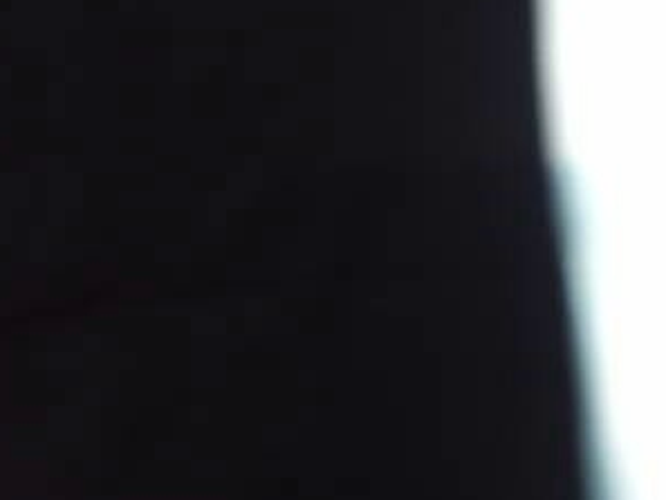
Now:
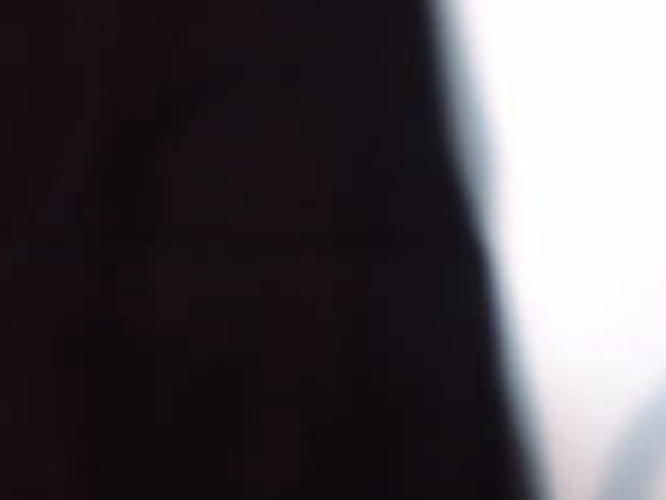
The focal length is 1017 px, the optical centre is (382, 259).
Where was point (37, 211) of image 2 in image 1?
[303, 278]
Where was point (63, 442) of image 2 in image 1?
[290, 428]
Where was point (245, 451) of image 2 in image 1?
[433, 415]
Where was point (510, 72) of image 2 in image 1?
[620, 197]
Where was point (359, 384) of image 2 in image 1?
[516, 365]
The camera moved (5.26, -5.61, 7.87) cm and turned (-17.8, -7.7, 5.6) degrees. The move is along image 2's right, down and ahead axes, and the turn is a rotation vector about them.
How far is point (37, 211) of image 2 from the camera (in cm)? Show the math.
In image 1: (303, 278)
Lens distortion: small
With the camera's turn undone = (303, 278) rotated by (17.8, 7.7, -5.6) degrees = (427, -45)
Shift in x = 427 - 37 = 390 px
Pixels from centre = 427 - 382 = 45 px
Depth = (focal length × move right - pixels from centre × move ahead) / shift = (1017 × 5.26 - 45 × 7.87) / 390 = (5349.42 - 354.15) / 390 = 4995.27 / 390 = 12.8 cm
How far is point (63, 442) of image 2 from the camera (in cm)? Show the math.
In image 1: (290, 428)
Lens distortion: small
With the camera's turn undone = (290, 428) rotated by (17.8, 7.7, -5.6) degrees = (429, 111)
Shift in x = 429 - 63 = 366 px
Pixels from centre = 429 - 382 = 47 px
Depth = (focal length × move right - pixels from centre × move ahead) / shift = (1017 × 5.26 - 47 × 7.87) / 366 = (5349.42 - 369.89) / 366 = 4979.53 / 366 = 13.6 cm
